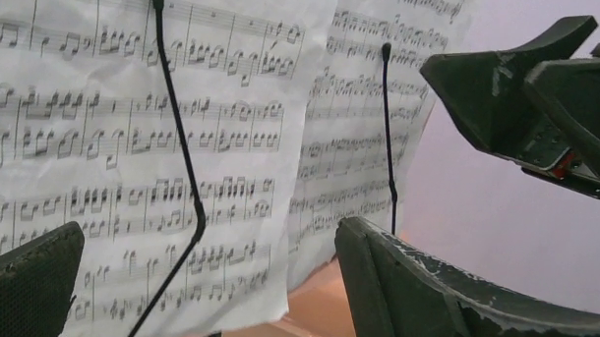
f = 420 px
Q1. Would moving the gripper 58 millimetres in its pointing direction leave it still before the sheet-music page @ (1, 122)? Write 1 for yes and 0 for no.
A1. 0

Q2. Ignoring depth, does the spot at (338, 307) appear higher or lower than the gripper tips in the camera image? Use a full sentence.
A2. In the camera image, the spot at (338, 307) appears lower than the gripper tips.

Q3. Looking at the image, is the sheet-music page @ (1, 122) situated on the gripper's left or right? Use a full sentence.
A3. Compared with the jaws, the sheet-music page @ (1, 122) is off to the left.

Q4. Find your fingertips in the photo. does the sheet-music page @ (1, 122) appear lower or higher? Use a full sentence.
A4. The sheet-music page @ (1, 122) is higher in the photo.

